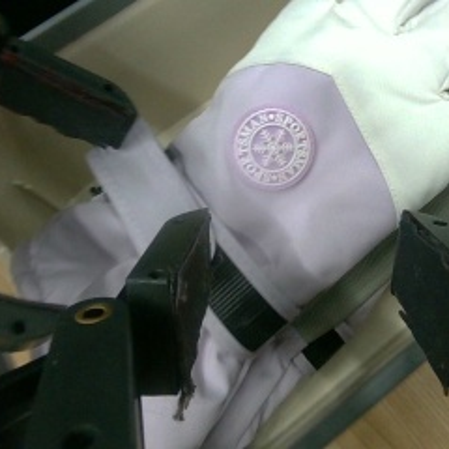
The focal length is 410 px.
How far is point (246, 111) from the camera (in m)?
0.14
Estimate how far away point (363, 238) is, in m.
0.13
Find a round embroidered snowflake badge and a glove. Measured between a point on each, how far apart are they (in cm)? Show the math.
Round embroidered snowflake badge: at (274, 141), depth: about 14.1 cm
Glove: at (337, 133), depth: about 14.2 cm
Gap in the image plane: about 2.3 cm
Depth gap = 14.2 - 14.1 = 0.1 cm
Straight-line distance = sqrt(gap in the image plane^2 + depth gap^2) = sqrt(2.3^2 + 0.1^2) = 2.3 cm
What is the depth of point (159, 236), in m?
0.09
